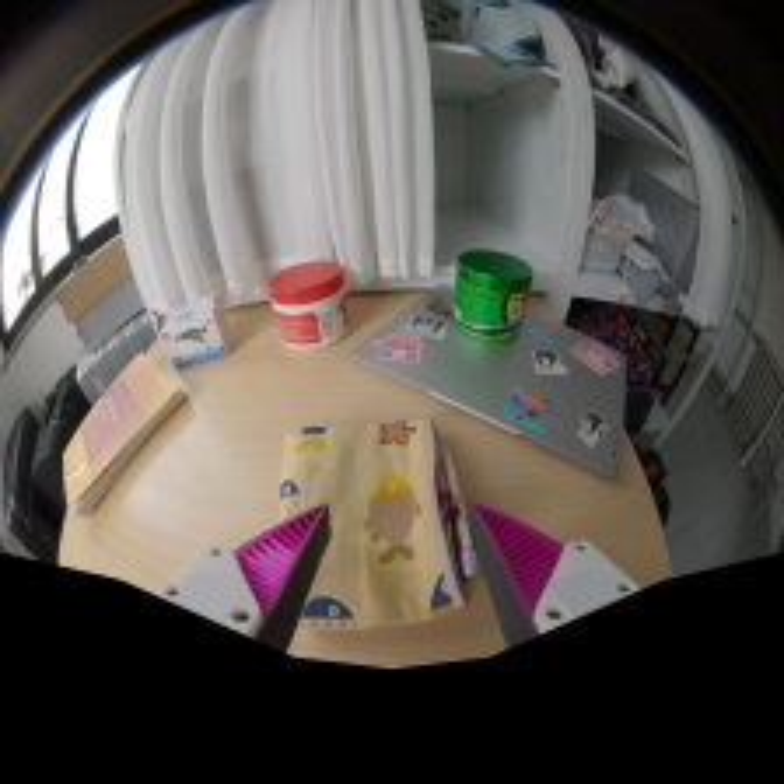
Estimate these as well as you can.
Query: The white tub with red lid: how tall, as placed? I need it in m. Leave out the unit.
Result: 0.089
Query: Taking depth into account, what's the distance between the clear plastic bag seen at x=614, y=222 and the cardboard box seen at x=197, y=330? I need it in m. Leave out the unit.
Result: 0.706
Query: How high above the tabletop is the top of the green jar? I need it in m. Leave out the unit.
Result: 0.104
